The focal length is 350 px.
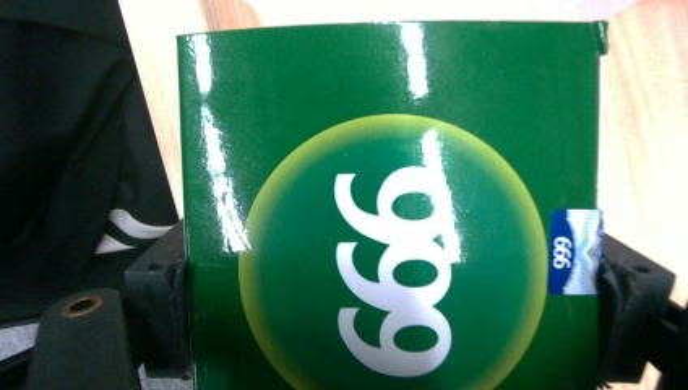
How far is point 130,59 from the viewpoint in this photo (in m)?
0.242

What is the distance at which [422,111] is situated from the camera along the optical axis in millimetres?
63

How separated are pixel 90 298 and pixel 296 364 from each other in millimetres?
41

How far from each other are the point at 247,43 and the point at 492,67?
0.044m

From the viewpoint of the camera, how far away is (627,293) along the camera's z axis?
6.4cm

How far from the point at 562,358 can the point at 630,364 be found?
1.3 cm

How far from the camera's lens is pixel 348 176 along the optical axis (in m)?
0.064

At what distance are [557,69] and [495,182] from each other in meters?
0.023

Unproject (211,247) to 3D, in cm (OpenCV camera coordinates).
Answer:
(-2.5, 1.0, 6.7)

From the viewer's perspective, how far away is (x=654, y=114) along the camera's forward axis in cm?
19.7

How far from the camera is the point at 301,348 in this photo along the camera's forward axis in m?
0.067

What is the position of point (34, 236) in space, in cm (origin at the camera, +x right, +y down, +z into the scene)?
(-23.6, 3.1, 26.8)

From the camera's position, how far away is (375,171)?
2.52 inches

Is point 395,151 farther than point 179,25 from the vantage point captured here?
No

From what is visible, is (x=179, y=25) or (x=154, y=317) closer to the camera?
(x=154, y=317)

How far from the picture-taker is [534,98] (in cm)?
6.3

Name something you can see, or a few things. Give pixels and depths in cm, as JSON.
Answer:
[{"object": "small blue label", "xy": [573, 251], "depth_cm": 6.6}]
